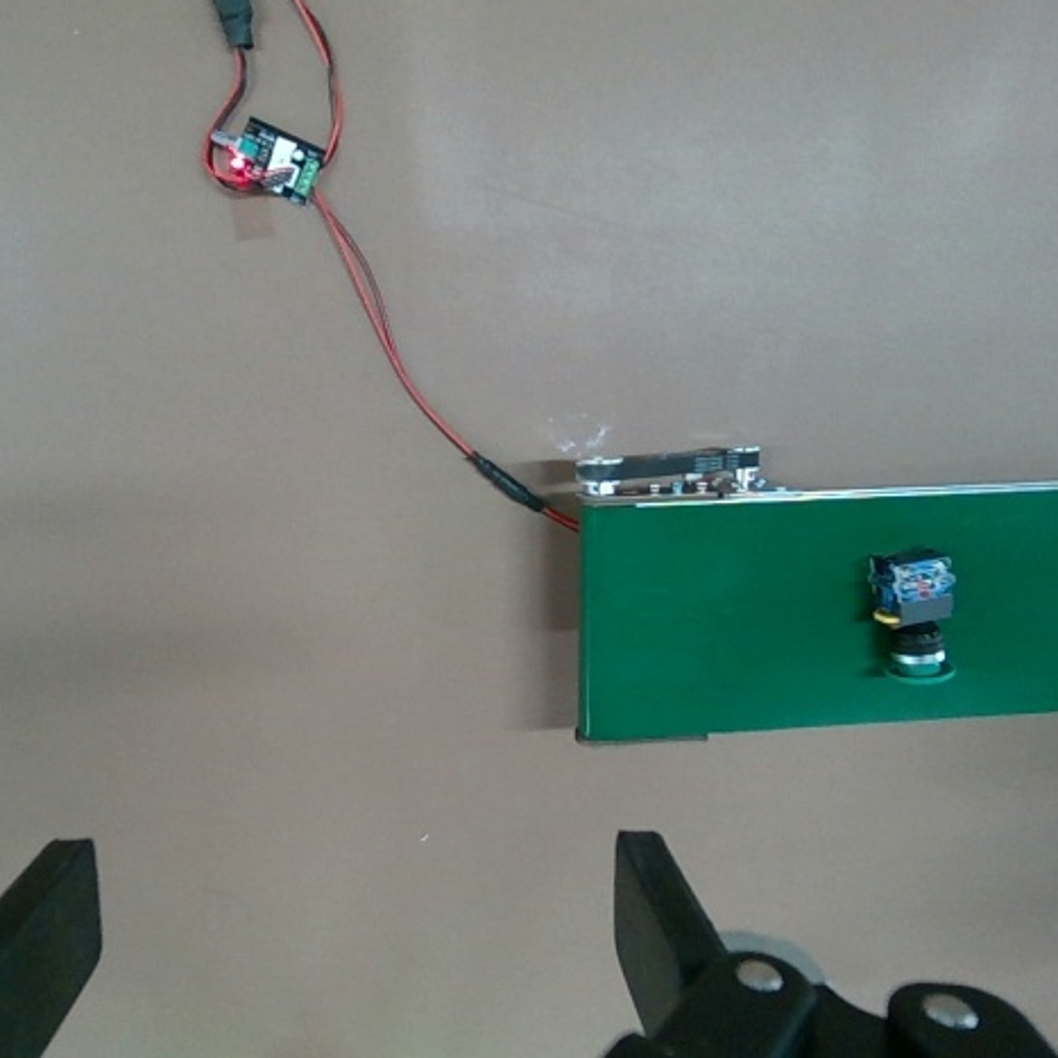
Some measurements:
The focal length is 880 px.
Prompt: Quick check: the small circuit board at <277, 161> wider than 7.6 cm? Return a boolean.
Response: false

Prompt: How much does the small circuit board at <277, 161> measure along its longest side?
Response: 5.0 cm

